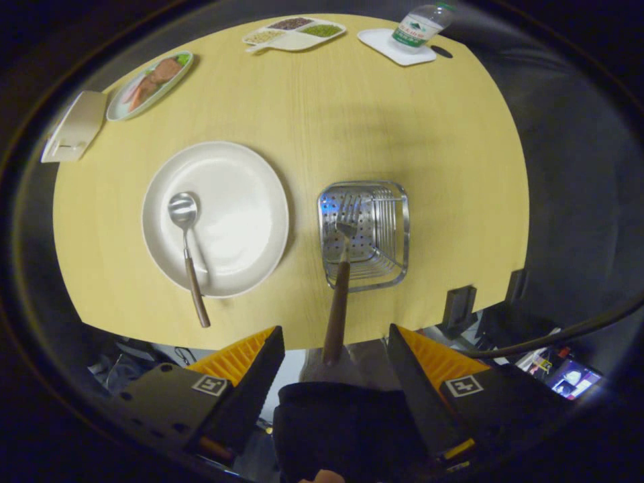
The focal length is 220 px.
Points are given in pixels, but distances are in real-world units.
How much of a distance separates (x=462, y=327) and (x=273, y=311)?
32.7cm

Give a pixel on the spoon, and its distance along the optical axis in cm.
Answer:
[188,252], 23.9 cm

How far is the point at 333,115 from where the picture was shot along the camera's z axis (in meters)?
0.25

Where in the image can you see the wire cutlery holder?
(396, 232)

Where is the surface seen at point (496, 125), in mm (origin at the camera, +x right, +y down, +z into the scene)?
(333, -273, 267)

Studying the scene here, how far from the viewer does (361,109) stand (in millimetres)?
255

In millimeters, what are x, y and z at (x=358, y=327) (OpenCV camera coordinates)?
(53, 151, 308)

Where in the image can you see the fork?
(339, 281)

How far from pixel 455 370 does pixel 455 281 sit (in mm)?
279

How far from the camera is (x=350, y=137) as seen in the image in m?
0.26

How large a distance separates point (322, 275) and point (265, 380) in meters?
0.20

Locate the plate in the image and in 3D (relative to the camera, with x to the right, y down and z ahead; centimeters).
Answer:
(245, 195), at (-9.6, -6.5, 25.6)

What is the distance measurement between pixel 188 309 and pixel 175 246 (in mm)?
115

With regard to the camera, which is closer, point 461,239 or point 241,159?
point 241,159

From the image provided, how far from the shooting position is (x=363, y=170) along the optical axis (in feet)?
0.88

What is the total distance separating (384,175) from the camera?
269 mm

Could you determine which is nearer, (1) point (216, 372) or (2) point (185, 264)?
(1) point (216, 372)

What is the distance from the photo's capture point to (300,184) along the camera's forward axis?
0.27 m

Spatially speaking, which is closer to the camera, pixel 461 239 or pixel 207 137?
pixel 207 137

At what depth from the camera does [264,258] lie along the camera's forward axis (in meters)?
0.26

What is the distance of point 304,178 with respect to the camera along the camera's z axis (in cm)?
26.4
